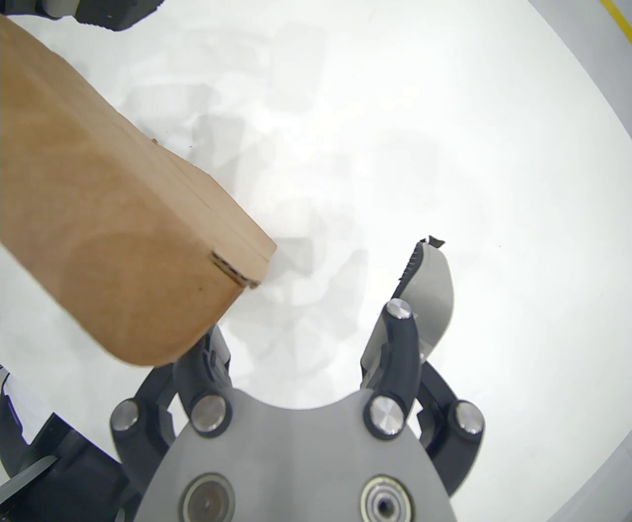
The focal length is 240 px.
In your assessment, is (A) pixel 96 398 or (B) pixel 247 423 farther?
(A) pixel 96 398

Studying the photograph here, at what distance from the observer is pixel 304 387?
0.218 meters

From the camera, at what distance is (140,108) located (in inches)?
7.29

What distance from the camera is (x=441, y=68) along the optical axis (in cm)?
19.4

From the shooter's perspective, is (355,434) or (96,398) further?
(96,398)

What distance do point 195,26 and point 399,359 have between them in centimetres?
26.8

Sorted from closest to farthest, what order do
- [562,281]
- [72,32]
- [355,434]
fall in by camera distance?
[355,434]
[72,32]
[562,281]

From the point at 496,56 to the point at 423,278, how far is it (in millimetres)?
258

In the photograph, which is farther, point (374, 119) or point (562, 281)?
point (562, 281)

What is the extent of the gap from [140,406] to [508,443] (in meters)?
0.360

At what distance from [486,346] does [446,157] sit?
0.185 metres

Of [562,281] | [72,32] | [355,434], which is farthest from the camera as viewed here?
[562,281]

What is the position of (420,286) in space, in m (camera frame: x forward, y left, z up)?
(0.076, -0.037, -0.011)

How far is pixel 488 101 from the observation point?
0.199m

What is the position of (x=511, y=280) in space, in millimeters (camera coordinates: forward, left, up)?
(218, -198, -27)

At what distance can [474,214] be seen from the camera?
0.209 metres

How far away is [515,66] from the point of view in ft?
0.643

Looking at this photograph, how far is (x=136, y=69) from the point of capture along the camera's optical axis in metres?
0.181

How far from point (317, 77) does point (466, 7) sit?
0.155m

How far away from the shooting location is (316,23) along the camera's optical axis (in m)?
0.185

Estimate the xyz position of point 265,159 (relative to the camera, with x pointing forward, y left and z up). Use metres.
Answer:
(0.195, 0.034, 0.076)

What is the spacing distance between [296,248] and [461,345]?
186 millimetres

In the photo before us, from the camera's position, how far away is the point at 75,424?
8.35 inches
